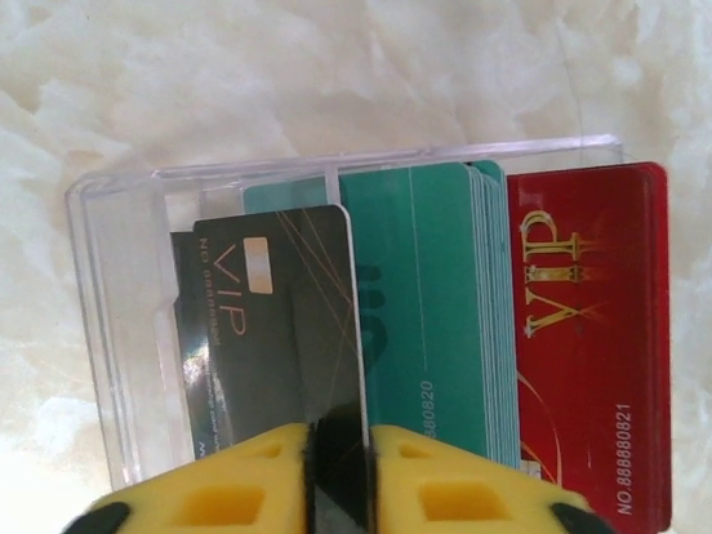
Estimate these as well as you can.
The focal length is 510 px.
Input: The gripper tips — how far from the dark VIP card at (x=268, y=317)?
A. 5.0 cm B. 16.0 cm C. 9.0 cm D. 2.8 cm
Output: D.
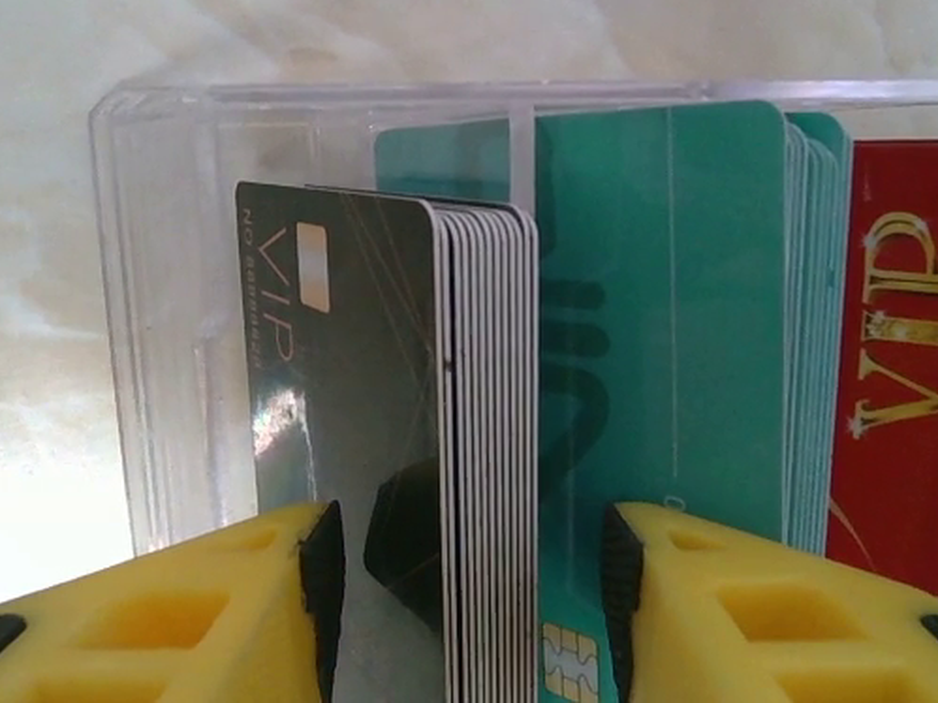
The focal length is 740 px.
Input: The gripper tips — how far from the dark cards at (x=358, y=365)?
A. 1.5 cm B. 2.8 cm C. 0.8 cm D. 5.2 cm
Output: B.
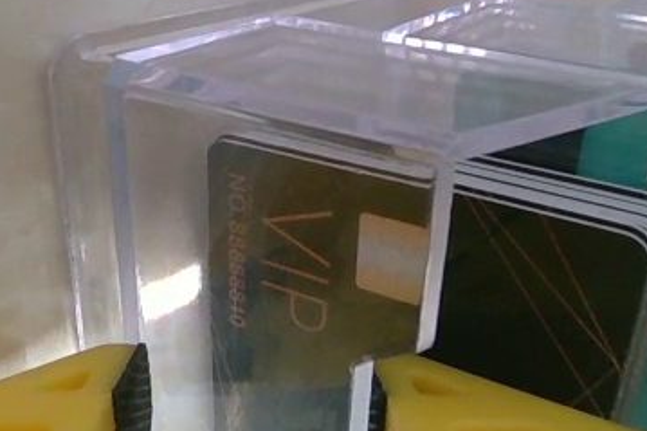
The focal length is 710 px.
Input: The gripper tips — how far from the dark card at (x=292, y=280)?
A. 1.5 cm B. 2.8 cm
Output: A.
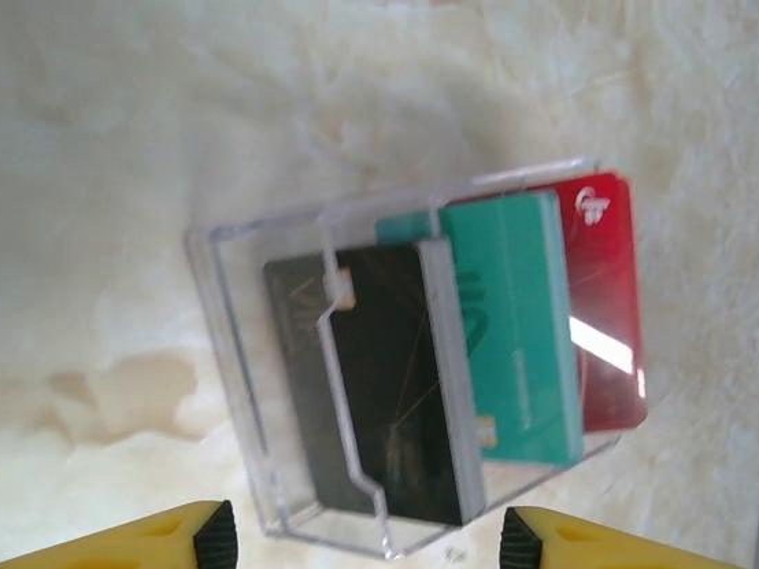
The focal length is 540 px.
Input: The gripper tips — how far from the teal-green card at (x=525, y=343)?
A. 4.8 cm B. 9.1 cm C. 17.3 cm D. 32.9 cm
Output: B.
